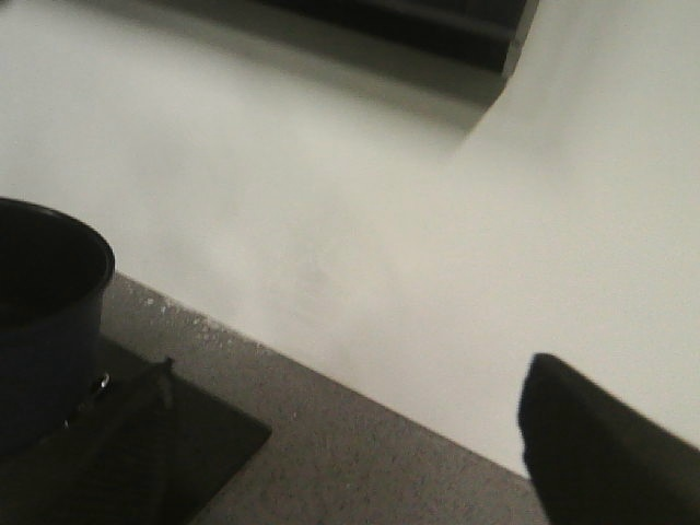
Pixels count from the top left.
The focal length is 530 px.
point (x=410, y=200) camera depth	451 mm.
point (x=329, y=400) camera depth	493 mm.
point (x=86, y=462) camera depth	75 mm.
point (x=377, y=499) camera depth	403 mm.
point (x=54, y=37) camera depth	560 mm.
